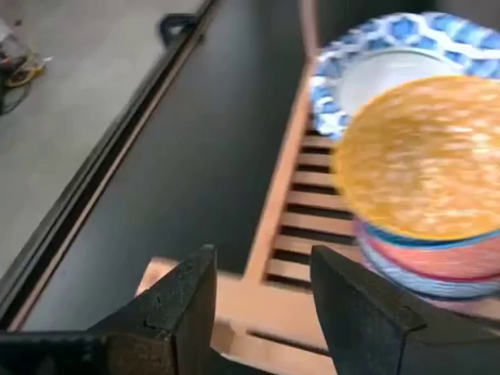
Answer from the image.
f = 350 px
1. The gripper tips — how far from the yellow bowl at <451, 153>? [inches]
7.6
